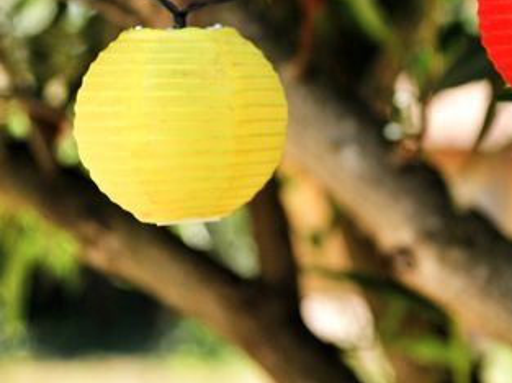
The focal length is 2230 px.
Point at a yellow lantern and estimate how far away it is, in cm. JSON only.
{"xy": [180, 121], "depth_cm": 82.0}
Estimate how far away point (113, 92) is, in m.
0.829
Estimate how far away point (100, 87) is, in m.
0.835
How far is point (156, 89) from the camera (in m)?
0.818
